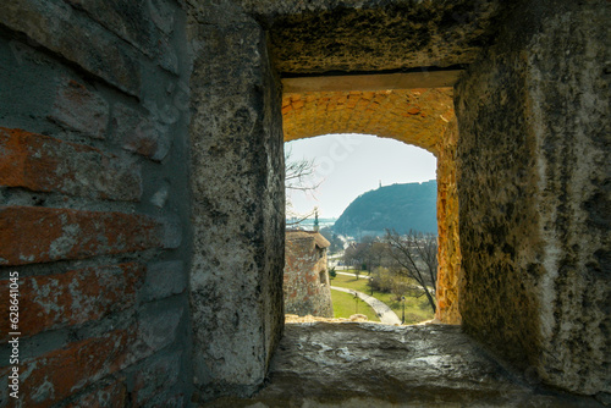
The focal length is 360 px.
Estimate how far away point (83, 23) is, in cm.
84.2
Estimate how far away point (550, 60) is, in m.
0.98
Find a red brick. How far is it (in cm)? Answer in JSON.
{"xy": [81, 109], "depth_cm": 83.7}
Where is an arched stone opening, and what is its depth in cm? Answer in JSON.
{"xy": [405, 127], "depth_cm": 219.5}
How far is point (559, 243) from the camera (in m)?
0.97
